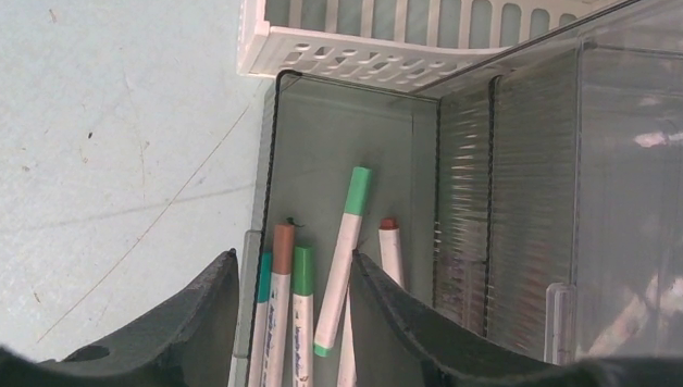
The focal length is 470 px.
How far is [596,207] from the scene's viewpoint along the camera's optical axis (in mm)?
175

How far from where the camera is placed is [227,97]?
0.949 ft

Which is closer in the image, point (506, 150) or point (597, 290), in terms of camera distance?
point (597, 290)

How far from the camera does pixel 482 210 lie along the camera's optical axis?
0.743ft

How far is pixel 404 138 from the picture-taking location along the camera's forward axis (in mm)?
324

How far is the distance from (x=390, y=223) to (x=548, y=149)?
0.445 feet

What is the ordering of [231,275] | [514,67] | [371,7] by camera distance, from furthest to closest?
[371,7]
[514,67]
[231,275]

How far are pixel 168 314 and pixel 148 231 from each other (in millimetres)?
205

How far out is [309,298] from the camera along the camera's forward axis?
0.294 metres

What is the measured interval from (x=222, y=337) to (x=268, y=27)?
0.148 m

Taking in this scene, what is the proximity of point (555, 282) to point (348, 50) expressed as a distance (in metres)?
0.139

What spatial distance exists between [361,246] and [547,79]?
0.543ft

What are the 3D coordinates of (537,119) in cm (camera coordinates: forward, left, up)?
(19.2, -7.6, 2.9)

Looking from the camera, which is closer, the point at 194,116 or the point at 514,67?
the point at 514,67

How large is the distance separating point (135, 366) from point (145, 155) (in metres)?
0.239

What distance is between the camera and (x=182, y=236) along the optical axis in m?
0.283

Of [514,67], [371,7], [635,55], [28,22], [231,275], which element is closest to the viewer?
[231,275]

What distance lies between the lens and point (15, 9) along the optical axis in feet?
0.826

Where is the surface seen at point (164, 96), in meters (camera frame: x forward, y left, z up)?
(0.278, 0.108, 0.059)

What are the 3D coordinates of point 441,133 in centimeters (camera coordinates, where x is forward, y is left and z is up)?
(26.7, -5.4, 3.3)

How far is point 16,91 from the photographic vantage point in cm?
25.3

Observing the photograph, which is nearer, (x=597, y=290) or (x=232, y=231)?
(x=597, y=290)

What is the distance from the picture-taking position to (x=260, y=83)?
0.295 metres
